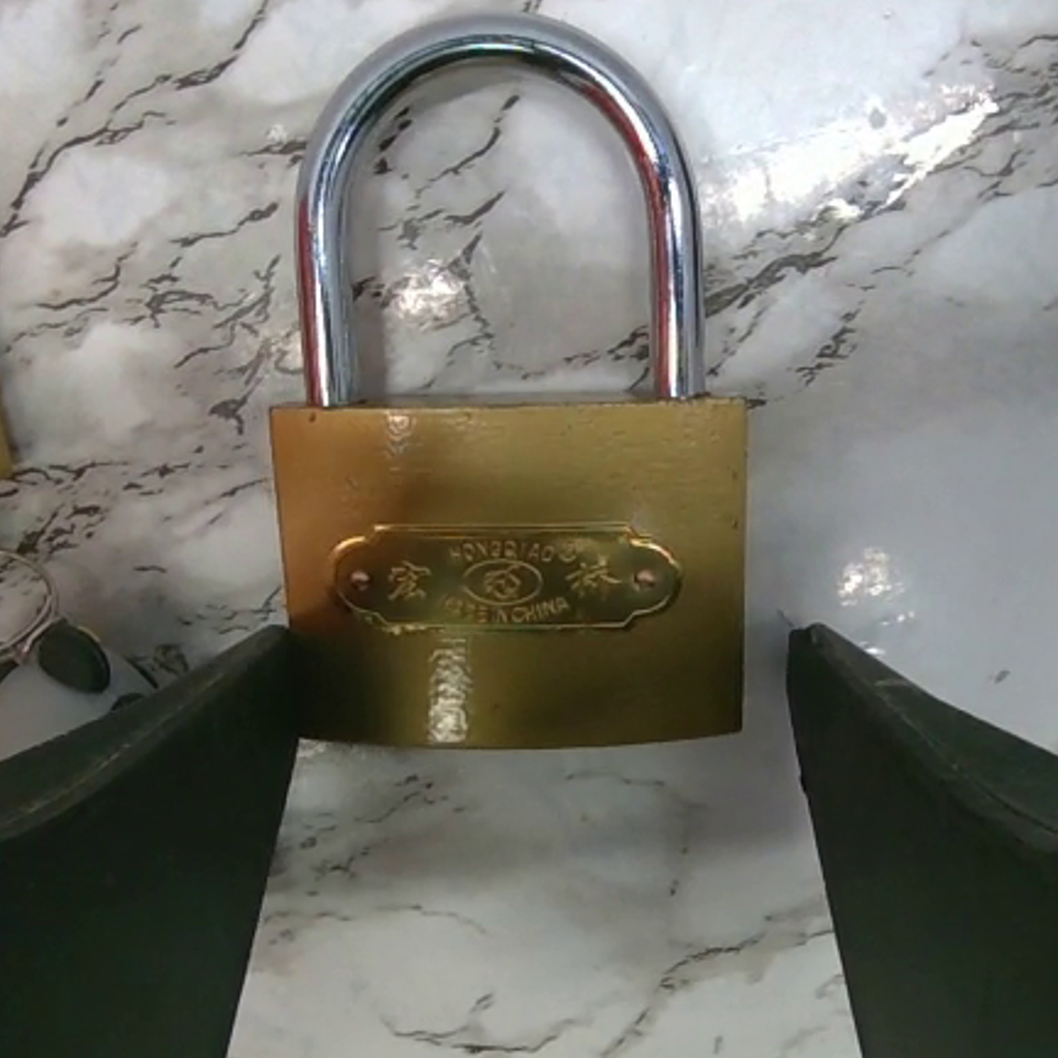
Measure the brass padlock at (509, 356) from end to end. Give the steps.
Real size ~ 10.1 cm
Endpoints: (509, 15), (509, 745)
Size in pixels = 745 - 15 = 730 px
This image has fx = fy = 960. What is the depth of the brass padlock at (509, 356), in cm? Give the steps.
Depth = focal length * real size / size in pixels = 960 * 10.1 / 730 = 13.3 cm
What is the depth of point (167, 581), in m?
0.153
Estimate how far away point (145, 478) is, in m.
0.149
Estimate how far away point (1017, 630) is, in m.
0.151
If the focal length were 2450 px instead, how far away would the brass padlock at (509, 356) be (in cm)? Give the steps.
Depth = focal length * real size / size in pixels = 2450 * 10.1 / 730 = 33.9 cm
